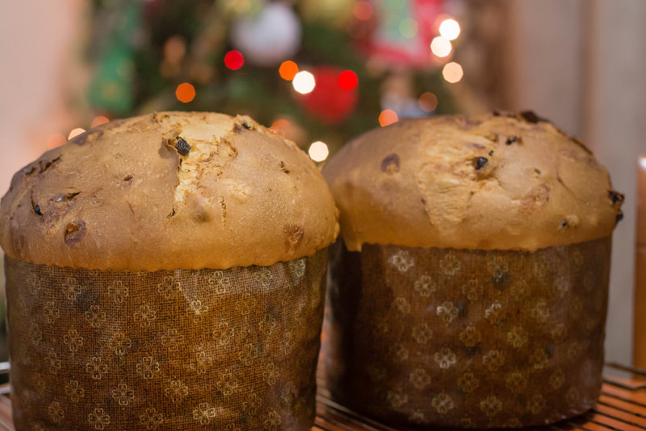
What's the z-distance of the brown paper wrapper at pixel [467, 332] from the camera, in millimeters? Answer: about 693 mm
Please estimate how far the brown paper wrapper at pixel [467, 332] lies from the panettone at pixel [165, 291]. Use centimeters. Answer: about 19.2 cm
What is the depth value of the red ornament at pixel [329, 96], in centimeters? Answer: about 120.3 cm
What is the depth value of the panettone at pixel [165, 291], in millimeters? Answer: about 621 mm
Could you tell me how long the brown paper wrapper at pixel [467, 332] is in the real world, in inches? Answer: about 6.6 in
